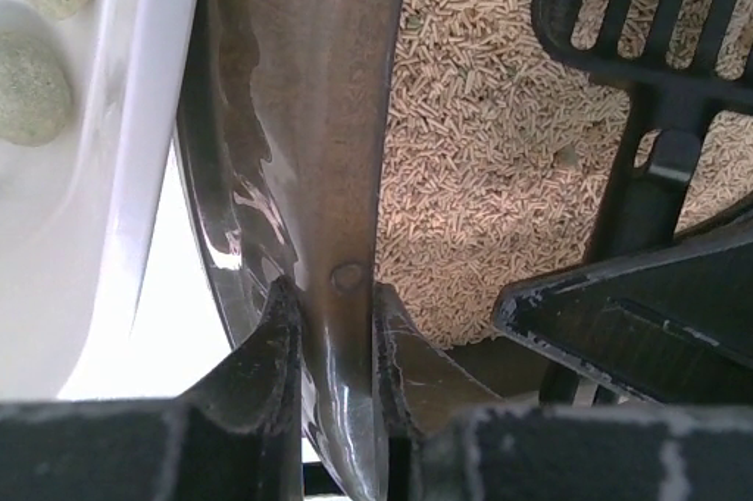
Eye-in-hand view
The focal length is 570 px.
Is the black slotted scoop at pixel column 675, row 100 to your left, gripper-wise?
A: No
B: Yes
A
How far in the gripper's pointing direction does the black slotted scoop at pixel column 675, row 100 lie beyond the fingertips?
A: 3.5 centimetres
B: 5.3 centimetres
B
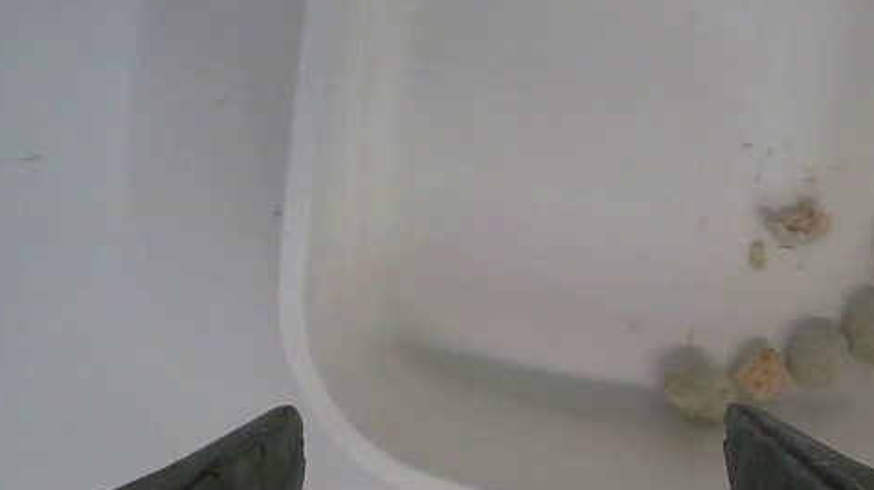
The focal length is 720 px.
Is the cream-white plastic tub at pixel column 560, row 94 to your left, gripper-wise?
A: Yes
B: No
B
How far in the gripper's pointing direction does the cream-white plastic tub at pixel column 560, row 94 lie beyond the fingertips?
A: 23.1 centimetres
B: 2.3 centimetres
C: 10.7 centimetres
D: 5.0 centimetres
A
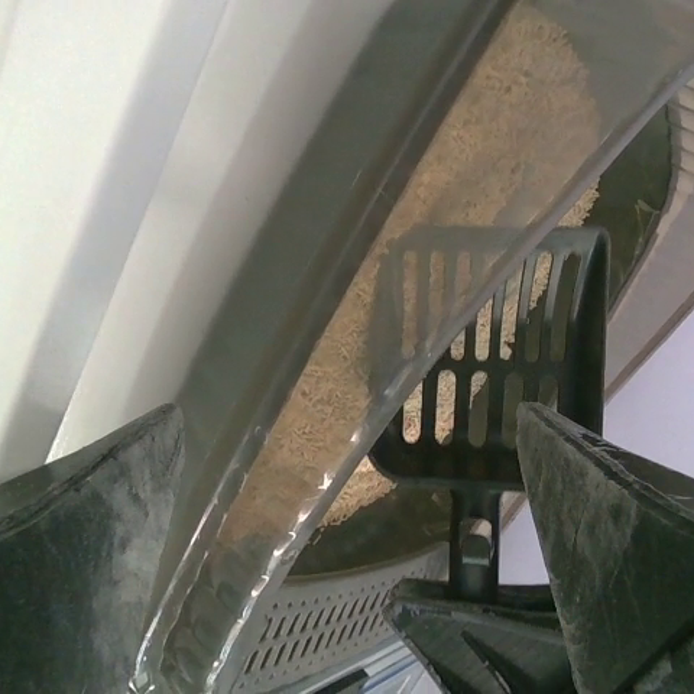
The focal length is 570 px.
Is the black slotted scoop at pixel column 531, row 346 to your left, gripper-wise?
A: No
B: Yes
A
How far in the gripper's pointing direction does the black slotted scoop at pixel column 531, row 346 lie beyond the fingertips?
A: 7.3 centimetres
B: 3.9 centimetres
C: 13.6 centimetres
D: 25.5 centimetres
A
